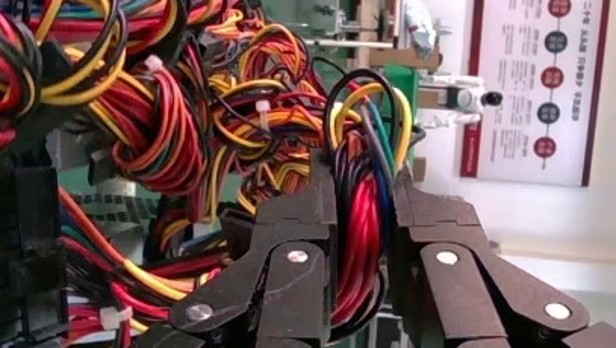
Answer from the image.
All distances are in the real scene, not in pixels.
Prompt: how far away is pixel (519, 40) from pixel (583, 15)
Tell me briefly.
Response: Looks like 0.8 m.

Prompt: What's the depth of pixel (545, 47) in this frame? Answer in a sentence.
Response: Pixel (545, 47) sits about 8.2 m away.

Prompt: For this image, determine the depth of pixel (519, 40). Answer in a sentence.
Response: The camera is 8.3 m from pixel (519, 40).

Prompt: What's the range from the camera to pixel (583, 15)? Tell me briefly.
Response: Roughly 8.1 m from the viewpoint.

